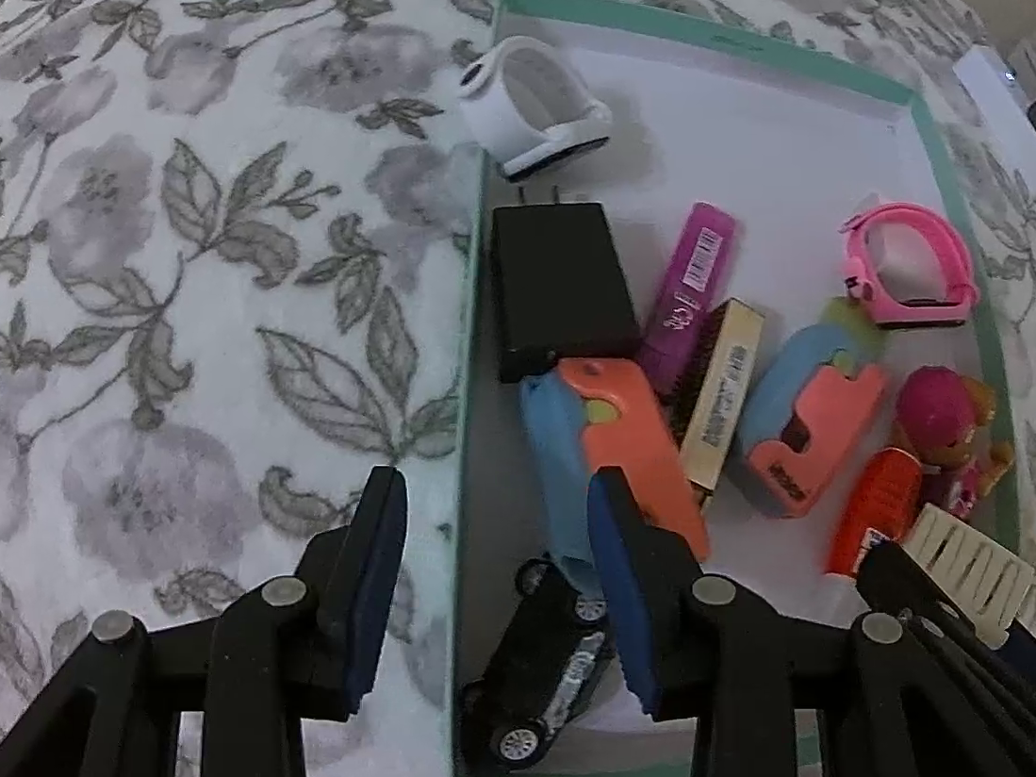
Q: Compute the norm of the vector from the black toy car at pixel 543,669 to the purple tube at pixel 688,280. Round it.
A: 14 centimetres
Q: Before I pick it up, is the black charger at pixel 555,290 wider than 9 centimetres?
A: No
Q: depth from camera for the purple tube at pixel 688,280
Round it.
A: 20 centimetres
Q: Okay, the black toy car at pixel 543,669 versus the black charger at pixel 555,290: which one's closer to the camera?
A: The black toy car
